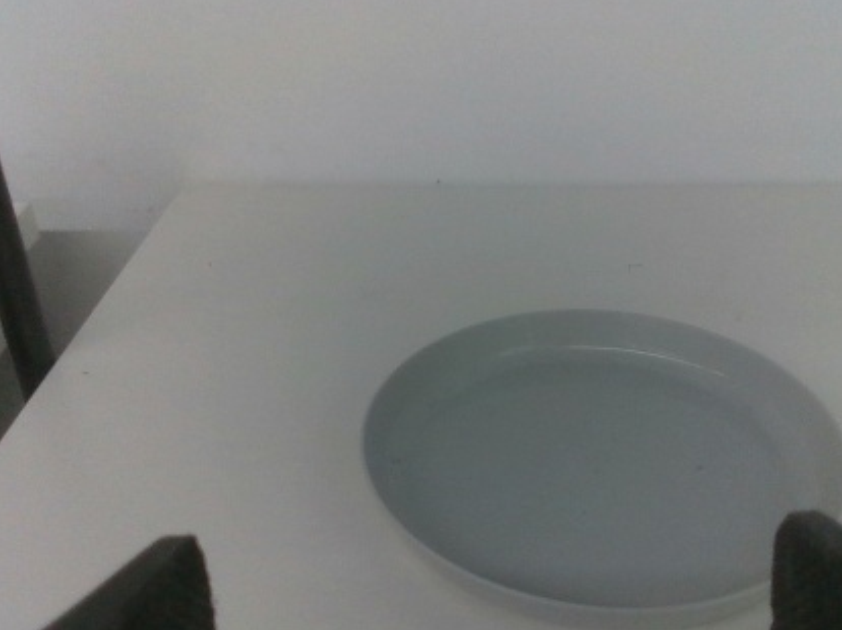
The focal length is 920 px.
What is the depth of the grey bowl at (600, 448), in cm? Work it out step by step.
Physical size: about 18.5 cm
Edges: (364, 431), (838, 504)
Apparent size = sqrt((838 - 364)^2 + (504 - 431)^2) = 480 px
Depth = focal length * physical size / apparent size = 920 * 18.5 / 480 = 35.5 cm
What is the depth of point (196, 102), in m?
0.610
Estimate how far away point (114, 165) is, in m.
0.636
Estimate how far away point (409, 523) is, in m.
0.344
